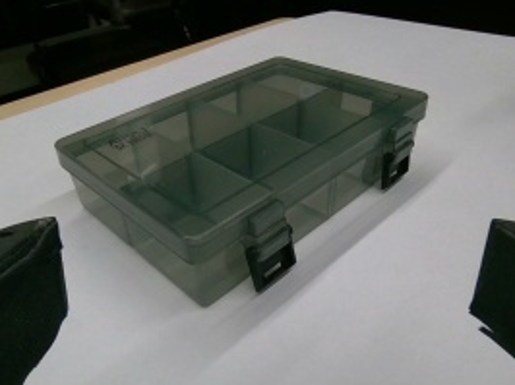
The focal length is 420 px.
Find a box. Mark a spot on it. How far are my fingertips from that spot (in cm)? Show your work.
Where the fingertips would meet: at (277, 239), depth: about 11.2 cm
Box: at (217, 171), depth: about 22.2 cm
Ahead = object depth - fingertip depth = 22.2 - 11.2 = 11.0 cm
Right of the fingertips: about -2.2 cm
Down from the fingertips: about -3.4 cm
Straight-line distance = sqrt(ahead^2 + right^2 + down^2) = sqrt(11.0^2 + (-2.2)^2 + (-3.4)^2) = 11.7 cm
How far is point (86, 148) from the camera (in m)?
0.246
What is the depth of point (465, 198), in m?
0.259
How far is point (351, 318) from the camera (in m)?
0.193
